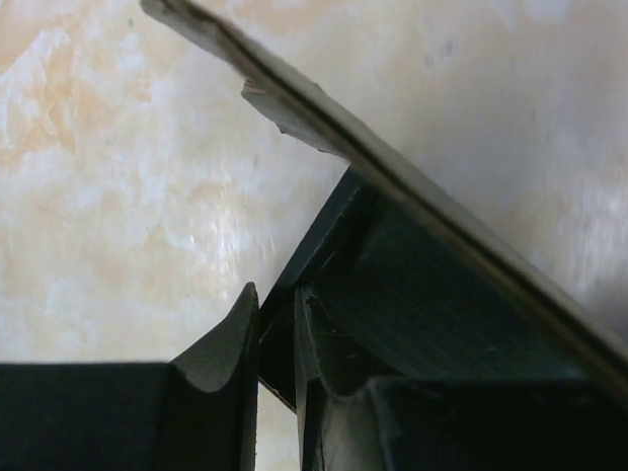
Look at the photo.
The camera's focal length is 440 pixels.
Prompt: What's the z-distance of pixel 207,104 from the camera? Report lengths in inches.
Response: About 6.6 inches.

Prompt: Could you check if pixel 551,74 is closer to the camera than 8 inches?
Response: yep

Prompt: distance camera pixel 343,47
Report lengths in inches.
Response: About 6.0 inches from the camera.

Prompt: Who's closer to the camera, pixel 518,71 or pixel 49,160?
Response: It looks like pixel 518,71 is nearer.

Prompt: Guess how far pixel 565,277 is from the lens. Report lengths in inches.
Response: Its depth is about 5.8 inches.

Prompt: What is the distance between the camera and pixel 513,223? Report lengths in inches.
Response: Estimated at 5.8 inches.

